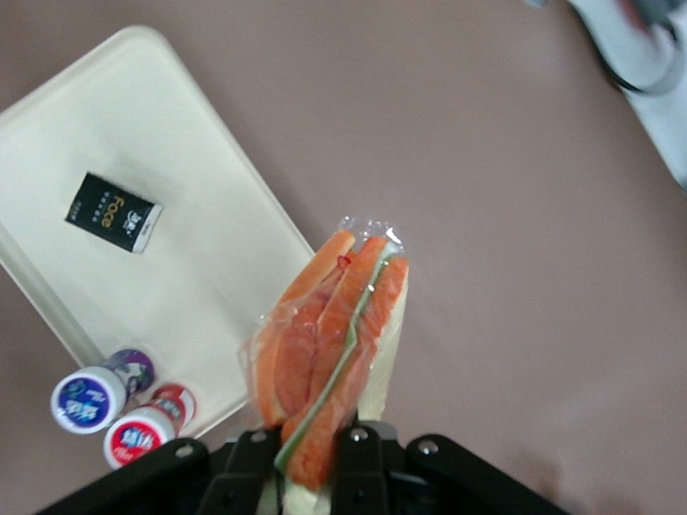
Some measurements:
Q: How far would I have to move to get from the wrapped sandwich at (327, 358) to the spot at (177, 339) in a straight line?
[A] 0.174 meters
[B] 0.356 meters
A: [B]
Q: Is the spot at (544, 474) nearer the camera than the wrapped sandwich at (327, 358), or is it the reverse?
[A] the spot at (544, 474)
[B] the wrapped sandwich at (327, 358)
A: [B]
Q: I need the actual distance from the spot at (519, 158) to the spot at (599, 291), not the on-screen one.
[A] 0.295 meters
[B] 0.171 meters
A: [B]
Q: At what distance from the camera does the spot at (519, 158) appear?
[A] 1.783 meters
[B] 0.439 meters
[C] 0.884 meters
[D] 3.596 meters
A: [B]
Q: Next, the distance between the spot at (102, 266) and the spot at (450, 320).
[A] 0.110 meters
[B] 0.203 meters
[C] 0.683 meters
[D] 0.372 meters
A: [D]
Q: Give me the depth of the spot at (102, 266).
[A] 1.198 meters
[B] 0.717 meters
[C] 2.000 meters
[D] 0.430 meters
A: [D]
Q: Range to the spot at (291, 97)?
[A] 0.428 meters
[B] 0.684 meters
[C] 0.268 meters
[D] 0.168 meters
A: [A]
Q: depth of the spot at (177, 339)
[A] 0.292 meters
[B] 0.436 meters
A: [B]
